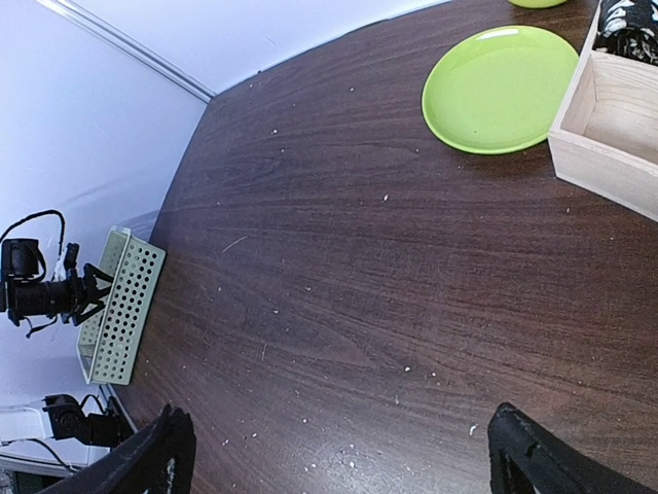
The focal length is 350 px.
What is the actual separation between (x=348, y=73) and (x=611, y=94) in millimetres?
329

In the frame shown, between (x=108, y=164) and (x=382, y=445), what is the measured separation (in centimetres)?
76.4

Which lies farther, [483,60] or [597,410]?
[483,60]

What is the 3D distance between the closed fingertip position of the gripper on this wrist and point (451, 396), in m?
0.15

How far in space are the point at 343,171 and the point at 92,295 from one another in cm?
46.2

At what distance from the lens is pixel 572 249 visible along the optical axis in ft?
0.64

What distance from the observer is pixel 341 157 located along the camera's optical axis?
1.219ft

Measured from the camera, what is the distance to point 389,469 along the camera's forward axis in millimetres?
219

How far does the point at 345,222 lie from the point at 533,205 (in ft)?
0.57

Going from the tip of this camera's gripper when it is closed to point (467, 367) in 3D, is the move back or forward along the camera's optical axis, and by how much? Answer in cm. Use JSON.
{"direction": "forward", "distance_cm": 12.3}

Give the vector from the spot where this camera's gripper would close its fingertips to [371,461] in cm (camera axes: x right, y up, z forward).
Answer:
(2.7, -11.0, 13.7)

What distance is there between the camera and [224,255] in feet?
1.50

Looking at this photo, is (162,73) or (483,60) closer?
(483,60)

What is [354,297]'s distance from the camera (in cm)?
29.7

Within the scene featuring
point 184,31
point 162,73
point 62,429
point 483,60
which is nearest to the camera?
point 483,60

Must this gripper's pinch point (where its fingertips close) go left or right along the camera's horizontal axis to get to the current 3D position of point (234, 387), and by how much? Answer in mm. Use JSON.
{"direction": "left", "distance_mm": 111}

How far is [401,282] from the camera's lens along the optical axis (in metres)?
0.27

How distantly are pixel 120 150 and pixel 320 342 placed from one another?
67.1 centimetres

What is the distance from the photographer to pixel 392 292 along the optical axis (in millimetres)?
275

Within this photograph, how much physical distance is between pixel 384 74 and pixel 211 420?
45.9cm

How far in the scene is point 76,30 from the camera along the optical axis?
54.0cm

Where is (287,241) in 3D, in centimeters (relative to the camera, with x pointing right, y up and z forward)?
(-5.1, 0.4, 38.0)

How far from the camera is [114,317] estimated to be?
0.51 metres

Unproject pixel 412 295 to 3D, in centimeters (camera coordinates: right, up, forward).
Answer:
(6.0, -3.9, 26.2)

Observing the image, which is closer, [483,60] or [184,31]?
[483,60]

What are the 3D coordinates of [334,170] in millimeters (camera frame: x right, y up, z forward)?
(1, 80, 372)

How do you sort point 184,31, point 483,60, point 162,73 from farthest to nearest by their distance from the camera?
point 162,73, point 184,31, point 483,60
